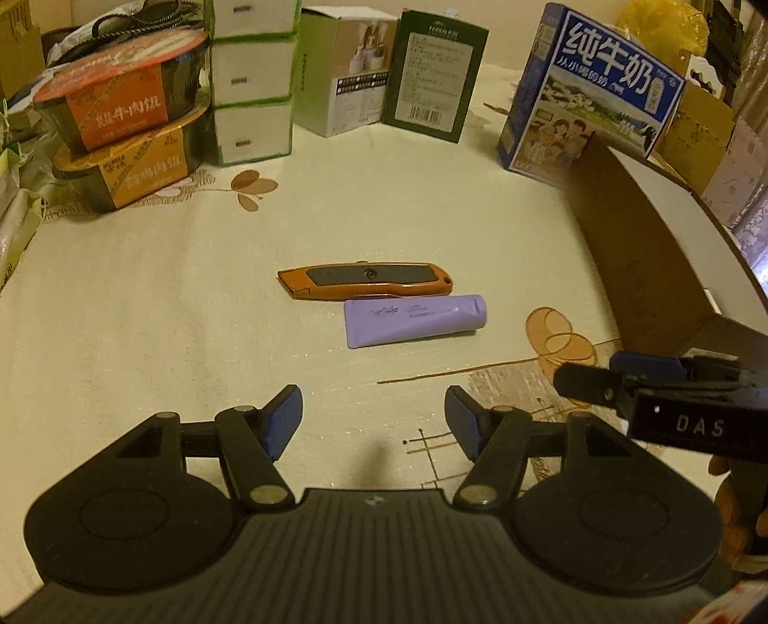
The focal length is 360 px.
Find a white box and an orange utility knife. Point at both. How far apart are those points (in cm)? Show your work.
White box: at (246, 70), depth ≈ 31.6 cm
Orange utility knife: at (329, 282), depth ≈ 28.9 cm
Gap across the image ≈ 26.3 cm
Depth gap = 31.6 - 28.9 = 2.7 cm
Distance = sqrt(gap across the image^2 + depth gap^2) = sqrt(26.3^2 + 2.7^2) = 26.4 cm
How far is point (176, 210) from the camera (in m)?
0.341
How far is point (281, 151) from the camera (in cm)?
42.3
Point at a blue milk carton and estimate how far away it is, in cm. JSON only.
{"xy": [585, 81], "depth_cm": 35.9}
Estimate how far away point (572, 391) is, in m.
0.169
